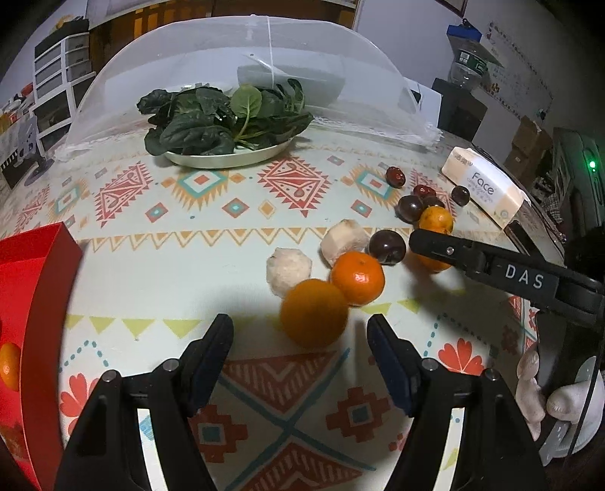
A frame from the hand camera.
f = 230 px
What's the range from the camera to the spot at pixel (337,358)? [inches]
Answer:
Maybe 4.8 in.
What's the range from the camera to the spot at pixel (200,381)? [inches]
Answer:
Maybe 2.8 in.
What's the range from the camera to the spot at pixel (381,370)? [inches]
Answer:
Maybe 3.5 in.
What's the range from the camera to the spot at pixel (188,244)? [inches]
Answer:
Maybe 6.0 in.
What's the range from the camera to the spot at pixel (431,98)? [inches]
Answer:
Maybe 27.5 in.
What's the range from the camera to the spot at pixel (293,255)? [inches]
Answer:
Maybe 5.5 in.
